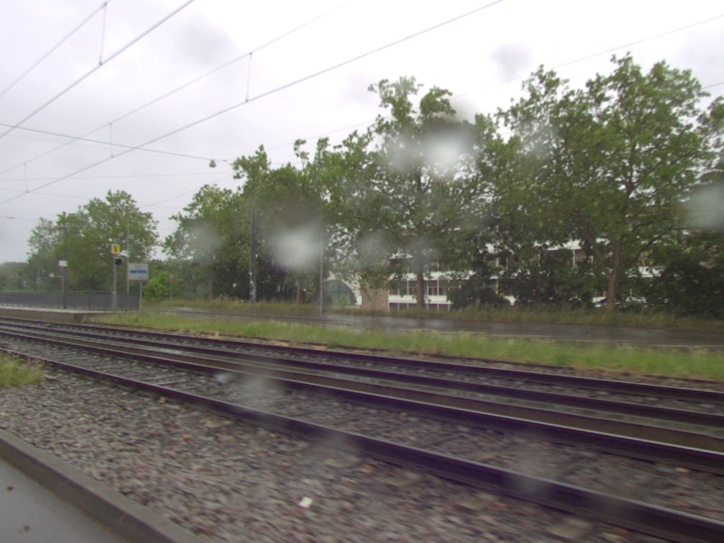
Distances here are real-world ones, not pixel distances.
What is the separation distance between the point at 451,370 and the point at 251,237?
152 feet

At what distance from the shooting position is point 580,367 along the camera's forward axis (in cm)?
969

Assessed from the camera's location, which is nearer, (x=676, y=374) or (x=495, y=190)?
(x=676, y=374)

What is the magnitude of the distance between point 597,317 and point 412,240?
15.4m

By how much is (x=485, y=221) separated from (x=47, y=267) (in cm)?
6722

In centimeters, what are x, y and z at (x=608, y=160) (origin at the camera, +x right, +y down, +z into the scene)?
(968, -423, 2278)

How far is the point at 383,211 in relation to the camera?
33.8 metres

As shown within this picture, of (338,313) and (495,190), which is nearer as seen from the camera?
(495,190)

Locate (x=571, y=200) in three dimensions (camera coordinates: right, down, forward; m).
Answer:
(9.78, -3.23, 27.20)

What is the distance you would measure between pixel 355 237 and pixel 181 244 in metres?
18.8

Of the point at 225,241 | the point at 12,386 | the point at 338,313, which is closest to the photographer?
the point at 12,386

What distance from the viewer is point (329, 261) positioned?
4388cm

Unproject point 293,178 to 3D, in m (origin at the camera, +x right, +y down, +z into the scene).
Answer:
(-4.48, -5.93, 39.49)

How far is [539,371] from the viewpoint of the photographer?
887 centimetres

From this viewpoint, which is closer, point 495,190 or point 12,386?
point 12,386

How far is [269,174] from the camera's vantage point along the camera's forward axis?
132 ft

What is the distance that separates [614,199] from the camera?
2362 cm

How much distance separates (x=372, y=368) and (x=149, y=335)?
11579 millimetres

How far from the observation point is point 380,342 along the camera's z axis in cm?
1353

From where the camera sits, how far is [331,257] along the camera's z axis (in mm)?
43003

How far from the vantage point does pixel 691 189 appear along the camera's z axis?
24097mm

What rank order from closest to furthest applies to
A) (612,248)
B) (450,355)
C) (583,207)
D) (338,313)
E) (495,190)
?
(450,355), (583,207), (495,190), (612,248), (338,313)

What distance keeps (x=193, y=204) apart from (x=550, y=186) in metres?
37.3
